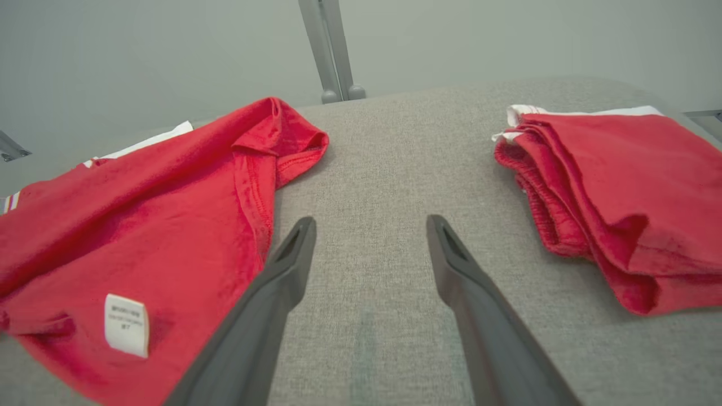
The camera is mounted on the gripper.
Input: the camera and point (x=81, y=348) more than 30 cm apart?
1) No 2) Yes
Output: 1) No
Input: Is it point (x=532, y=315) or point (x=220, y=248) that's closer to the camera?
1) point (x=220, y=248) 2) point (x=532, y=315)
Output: 2) point (x=532, y=315)
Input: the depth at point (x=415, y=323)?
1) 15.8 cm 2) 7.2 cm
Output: 1) 15.8 cm
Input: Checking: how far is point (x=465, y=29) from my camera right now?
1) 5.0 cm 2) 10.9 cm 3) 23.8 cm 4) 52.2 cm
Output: 4) 52.2 cm
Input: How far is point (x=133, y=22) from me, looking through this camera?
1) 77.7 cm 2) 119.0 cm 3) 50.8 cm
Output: 3) 50.8 cm
